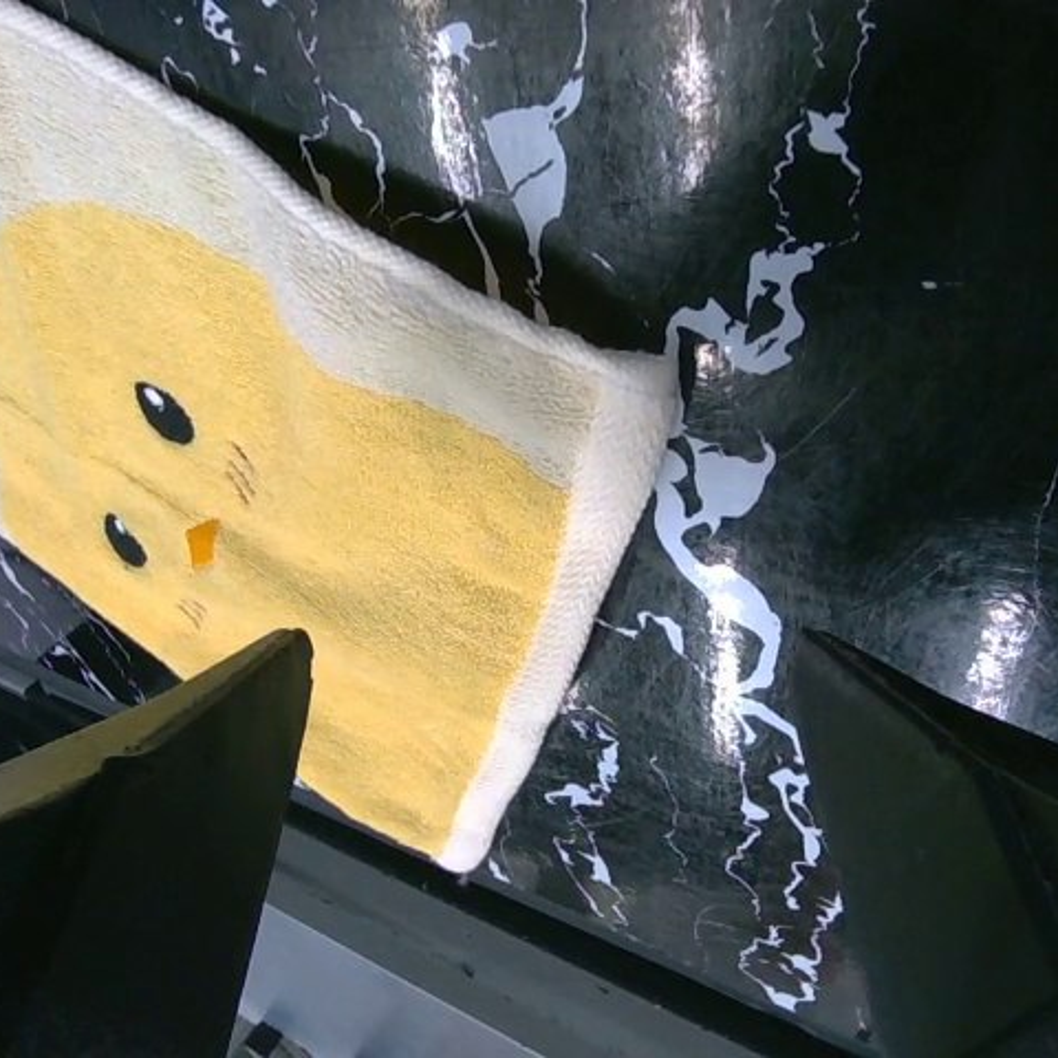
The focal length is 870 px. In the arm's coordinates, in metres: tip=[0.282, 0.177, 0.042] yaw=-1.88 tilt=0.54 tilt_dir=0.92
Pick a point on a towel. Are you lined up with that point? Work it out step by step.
Towel: at (236, 417)
Where the gripper would land: (626, 548)
Error right in the picture ≈ -0.104 m
Error up in the picture ≈ 0.000 m
Picture right, in the arm's axes = (cos(yaw), sin(yaw)) = (cos(-1.88), sin(-1.88)) = (-0.304, -0.953)
Picture up, in the arm's axes = (-sin(yaw), cos(yaw)) = (0.953, -0.304)
Move = error right × picture right + error up × picture up = -0.104 × (-0.304, -0.953) + 0.000 × (0.953, -0.304) = (0.032, 0.099) m
Target = tip + move = (0.282, 0.177) + (0.032, 0.099) = (0.314, 0.276) m
Distance to move = √(0.032² + 0.099²) = 0.104 m
Lined up (within 0.02 m)? 0.104 ≥ 0.02, so no
